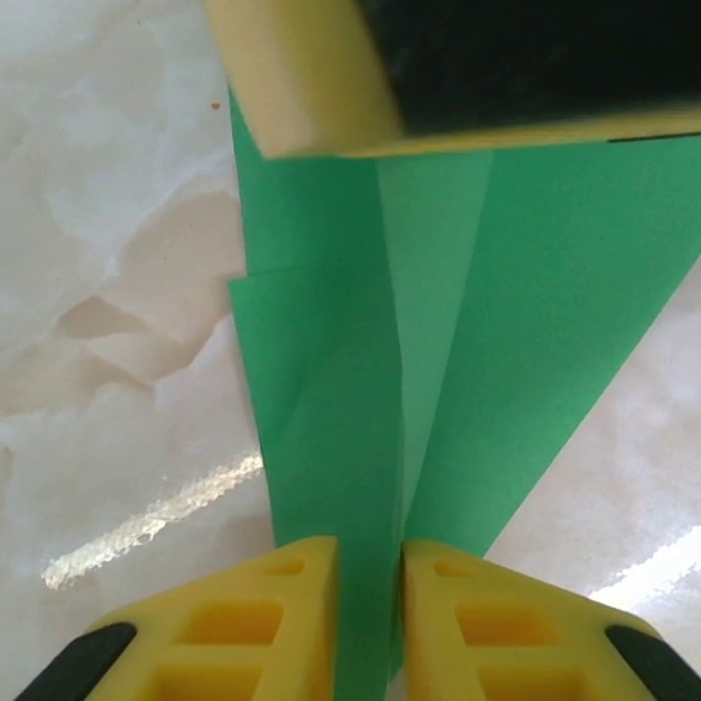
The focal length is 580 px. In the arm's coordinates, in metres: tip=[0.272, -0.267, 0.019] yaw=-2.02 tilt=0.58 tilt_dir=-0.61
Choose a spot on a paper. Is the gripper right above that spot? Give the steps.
Paper: at (440, 310)
Going straight down, the gripper lands at: (367, 553)
Error right in the picture ≈ 0.013 m
Error up in the picture ≈ 0.044 m
Picture right, in the arm's axes = (cos(yaw), sin(yaw)) = (cos(-2.02), sin(-2.02)) = (-0.434, -0.901)
Picture up, in the arm's axes = (-sin(yaw), cos(yaw)) = (0.901, -0.434)
Move = error right · picture right + error up · picture up = 0.013 · (-0.434, -0.901) + 0.044 · (0.901, -0.434) = (0.034, -0.031) m
Goal = tip + move = (0.272, -0.267) + (0.034, -0.031) = (0.306, -0.298) m
Distance to move = √(0.034² + (-0.031)²) = 0.046 m
Lined up (within 0.02 m)? 0.046 ≥ 0.02, so no
